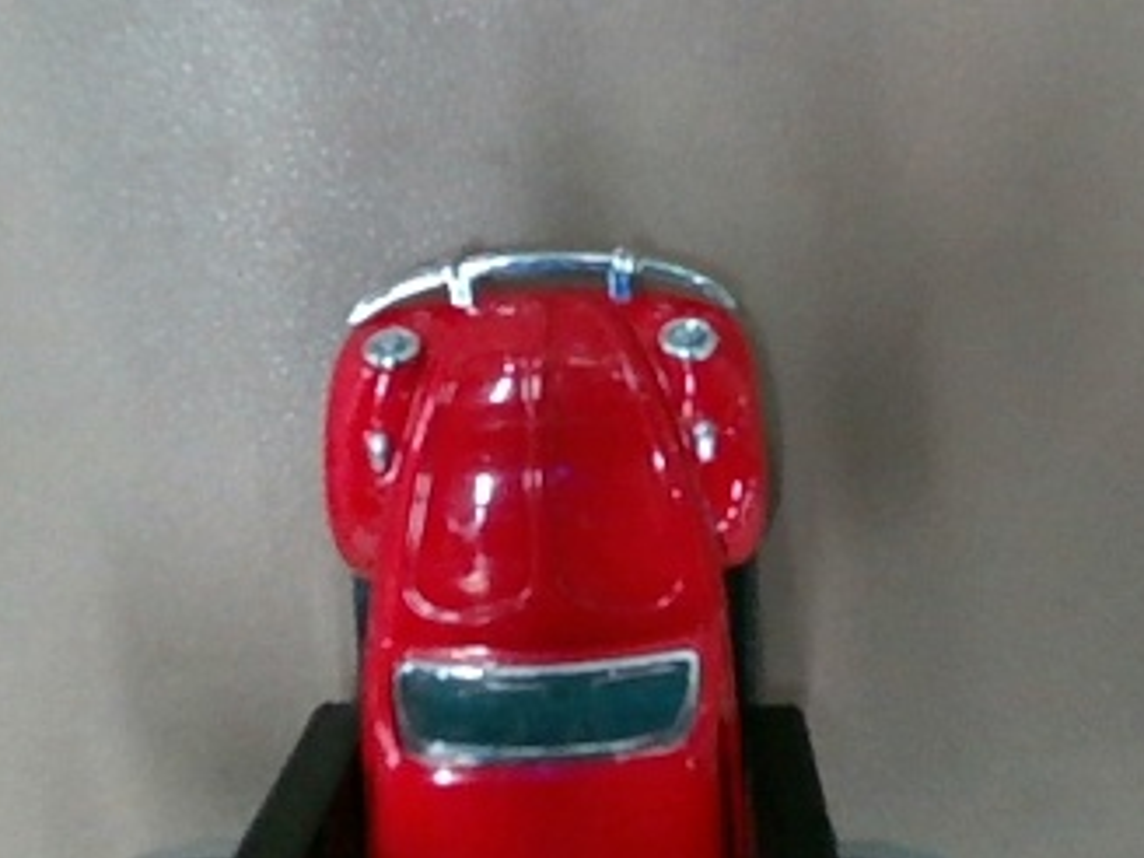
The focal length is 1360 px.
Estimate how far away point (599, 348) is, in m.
0.135
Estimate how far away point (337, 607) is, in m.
0.157
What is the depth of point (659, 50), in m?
0.150
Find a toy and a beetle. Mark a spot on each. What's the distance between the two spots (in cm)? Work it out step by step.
Toy: pixel (565, 810), depth ≈ 12.5 cm
Beetle: pixel (547, 443), depth ≈ 13.1 cm
Difference across the image ≈ 3.3 cm
Depth difference = 13.1 - 12.5 = 0.6 cm
Total distance = √(difference across the image² + depth difference²) = √(3.3² + 0.6²) = 3.4 cm
